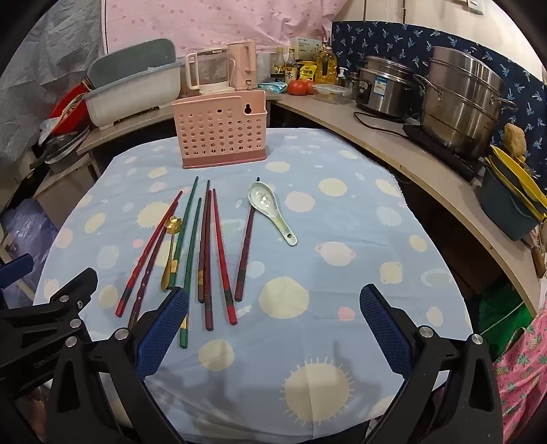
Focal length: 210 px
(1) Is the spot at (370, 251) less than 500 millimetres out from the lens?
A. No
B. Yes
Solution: B. Yes
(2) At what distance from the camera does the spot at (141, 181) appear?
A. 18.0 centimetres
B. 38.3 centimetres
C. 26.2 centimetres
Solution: B. 38.3 centimetres
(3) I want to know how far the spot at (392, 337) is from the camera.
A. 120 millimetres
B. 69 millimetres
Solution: B. 69 millimetres
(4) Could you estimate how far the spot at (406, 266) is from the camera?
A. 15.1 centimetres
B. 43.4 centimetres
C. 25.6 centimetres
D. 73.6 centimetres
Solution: C. 25.6 centimetres
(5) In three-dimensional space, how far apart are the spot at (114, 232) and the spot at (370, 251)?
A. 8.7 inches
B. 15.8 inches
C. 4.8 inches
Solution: B. 15.8 inches
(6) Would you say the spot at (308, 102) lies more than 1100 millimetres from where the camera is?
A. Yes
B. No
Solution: B. No
